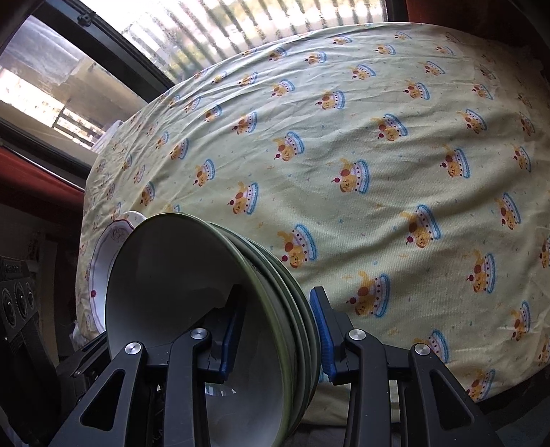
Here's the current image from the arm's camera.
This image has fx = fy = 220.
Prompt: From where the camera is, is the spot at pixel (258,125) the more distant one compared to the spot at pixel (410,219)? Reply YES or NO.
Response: YES

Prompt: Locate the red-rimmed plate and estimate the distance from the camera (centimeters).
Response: (99,264), 26 centimetres

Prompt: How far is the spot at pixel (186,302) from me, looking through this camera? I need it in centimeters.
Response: 13 centimetres

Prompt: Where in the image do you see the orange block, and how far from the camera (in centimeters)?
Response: can't see any orange block

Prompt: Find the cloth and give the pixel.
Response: (386,152)

